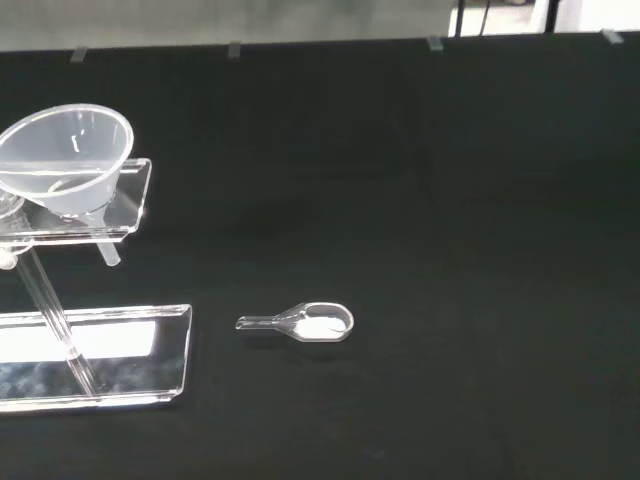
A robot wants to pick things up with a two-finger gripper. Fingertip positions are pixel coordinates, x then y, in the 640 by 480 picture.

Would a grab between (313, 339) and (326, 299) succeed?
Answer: Yes

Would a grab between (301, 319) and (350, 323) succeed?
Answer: No

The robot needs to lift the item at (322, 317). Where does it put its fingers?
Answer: [[308, 348], [324, 292]]

